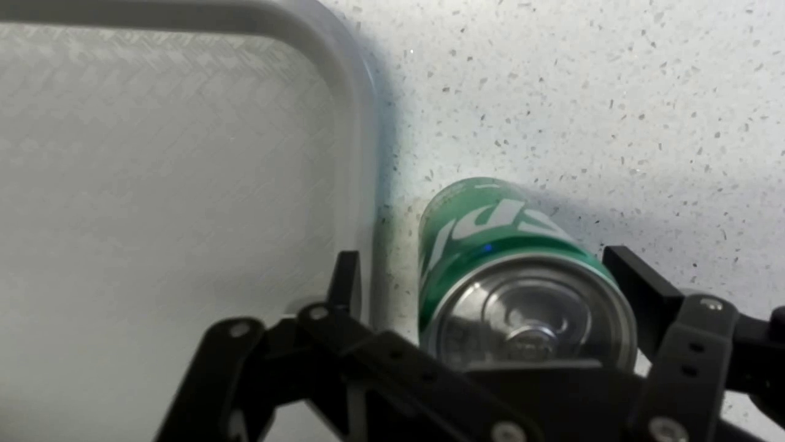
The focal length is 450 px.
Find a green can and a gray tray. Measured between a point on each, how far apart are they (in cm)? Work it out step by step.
Green can: pixel (524, 304), depth ≈ 11.9 cm
Gray tray: pixel (189, 140), depth ≈ 20.9 cm
Difference in the image plane ≈ 14.3 cm
Depth difference = 20.9 - 11.9 = 9.0 cm
Total distance = √(difference in the image plane² + depth difference²) = √(14.3² + 9.0²) = 16.9 cm
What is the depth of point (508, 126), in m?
0.20
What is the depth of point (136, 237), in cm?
22.2
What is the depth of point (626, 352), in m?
0.12
